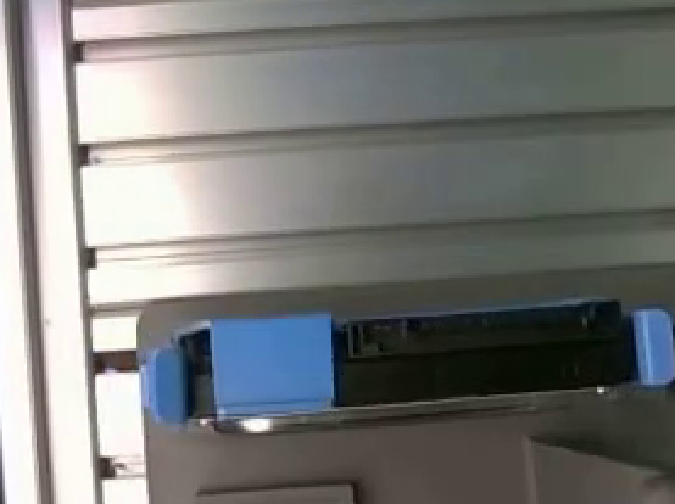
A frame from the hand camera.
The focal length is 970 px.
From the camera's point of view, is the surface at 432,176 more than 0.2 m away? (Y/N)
Y
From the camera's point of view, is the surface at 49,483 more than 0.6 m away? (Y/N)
N
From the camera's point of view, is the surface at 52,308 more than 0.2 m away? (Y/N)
Y
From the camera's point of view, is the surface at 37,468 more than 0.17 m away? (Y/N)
Y
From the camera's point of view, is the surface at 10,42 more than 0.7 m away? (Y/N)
N
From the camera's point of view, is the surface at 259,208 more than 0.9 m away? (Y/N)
N
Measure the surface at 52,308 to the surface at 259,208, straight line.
0.087 m
